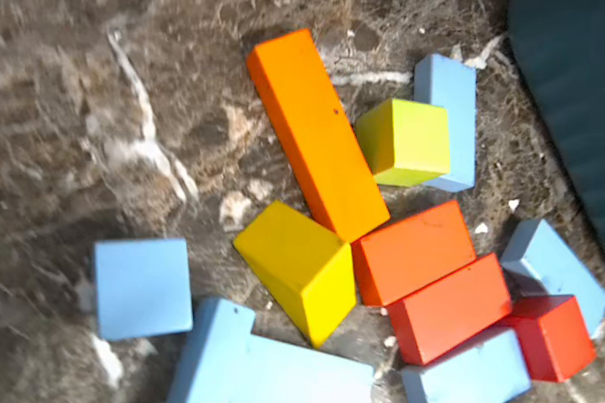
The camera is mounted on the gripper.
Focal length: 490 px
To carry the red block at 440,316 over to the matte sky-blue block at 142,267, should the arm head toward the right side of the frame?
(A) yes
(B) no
(B) no

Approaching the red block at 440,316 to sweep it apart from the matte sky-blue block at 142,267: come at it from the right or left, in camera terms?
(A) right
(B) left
(B) left

